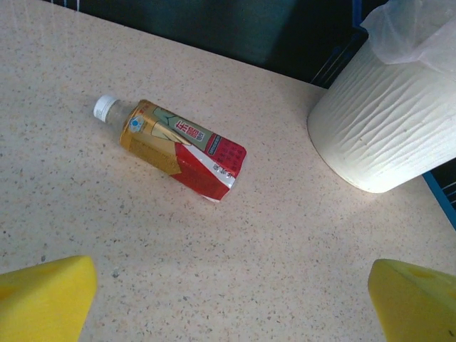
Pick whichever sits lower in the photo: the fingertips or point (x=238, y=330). Point (x=238, y=330).
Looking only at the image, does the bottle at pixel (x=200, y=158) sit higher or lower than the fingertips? Higher.
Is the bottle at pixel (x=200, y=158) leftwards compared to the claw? Yep.
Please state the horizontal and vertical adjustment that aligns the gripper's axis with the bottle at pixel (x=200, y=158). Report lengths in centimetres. Left 3.5 centimetres / down 5.4 centimetres.
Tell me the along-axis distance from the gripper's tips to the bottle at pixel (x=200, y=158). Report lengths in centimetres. 20.9 centimetres.
